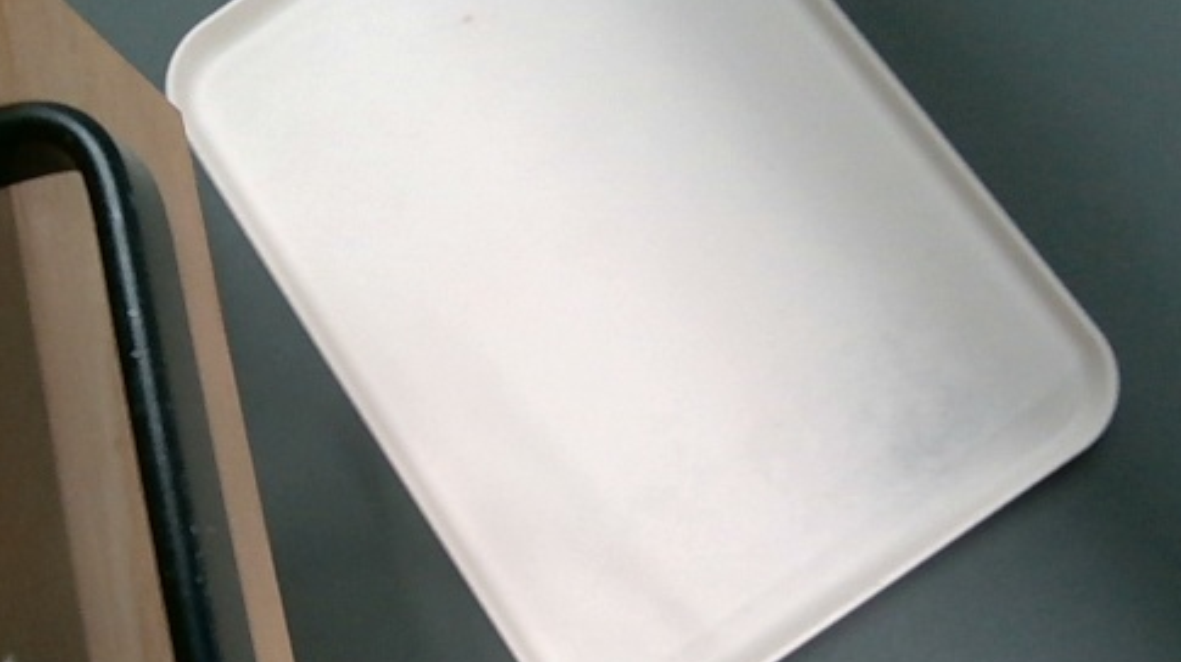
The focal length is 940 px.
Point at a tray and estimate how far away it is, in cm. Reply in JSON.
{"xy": [697, 344], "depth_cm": 40.6}
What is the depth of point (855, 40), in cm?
41.1
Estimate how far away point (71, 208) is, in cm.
18.9
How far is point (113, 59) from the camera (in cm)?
23.2
